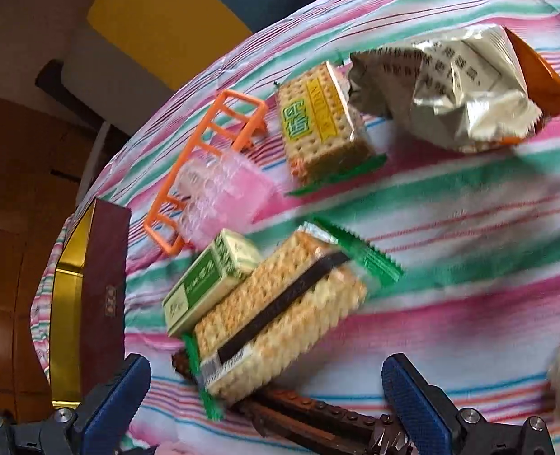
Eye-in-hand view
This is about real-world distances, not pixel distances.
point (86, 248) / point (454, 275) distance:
0.327 metres
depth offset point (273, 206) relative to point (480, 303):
0.089 metres
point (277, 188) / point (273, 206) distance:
0.013 metres
